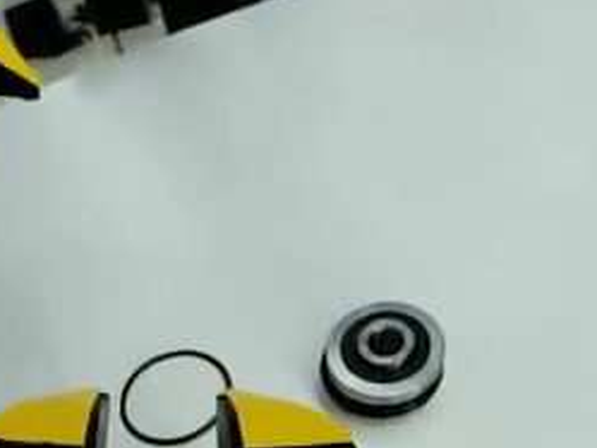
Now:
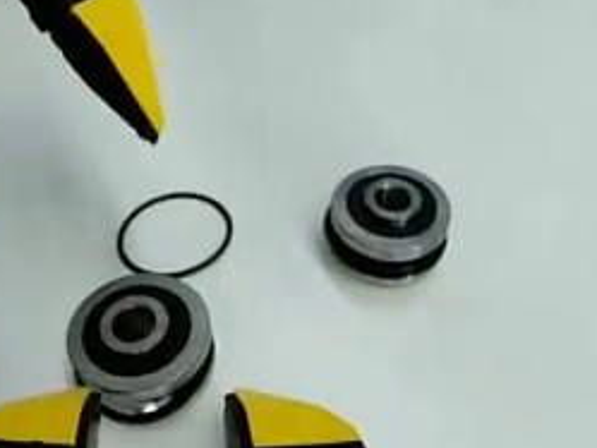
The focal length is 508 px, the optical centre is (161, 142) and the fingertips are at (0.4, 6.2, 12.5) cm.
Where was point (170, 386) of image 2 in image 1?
out of view
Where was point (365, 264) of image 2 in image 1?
[365, 409]
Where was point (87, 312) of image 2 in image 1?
out of view
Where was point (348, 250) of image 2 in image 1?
[348, 400]
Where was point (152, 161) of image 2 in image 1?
[141, 314]
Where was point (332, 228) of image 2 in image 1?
[329, 379]
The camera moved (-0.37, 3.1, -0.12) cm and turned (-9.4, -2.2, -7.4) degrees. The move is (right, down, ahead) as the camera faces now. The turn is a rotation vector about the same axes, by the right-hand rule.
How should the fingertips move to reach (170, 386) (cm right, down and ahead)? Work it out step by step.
Same point in image 1: out of view, so can't triangulate
Depth ≈ 12.1 cm
Right of the camera ≈ 0.2 cm
Down from the camera ≈ 6.3 cm
Offset = (right, down, depth) - fingertips = (0.2, 6.3, 12.1) - (0.4, 6.2, 12.5) = (-0.2, 0.1, -0.4) cm
Between the fingers? yes
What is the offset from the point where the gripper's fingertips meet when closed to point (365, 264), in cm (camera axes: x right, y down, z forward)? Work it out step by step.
Same point in image 1: (365, 409)
Lens distortion: too large to triangulate
Depth ≈ 14.6 cm
Right of the camera ≈ 6.3 cm
Down from the camera ≈ 3.8 cm
Offset = (right, down, depth) - fingertips = (6.3, 3.8, 14.6) - (0.4, 6.2, 12.5) = (5.9, -2.4, 2.1) cm
Between the fingers? no
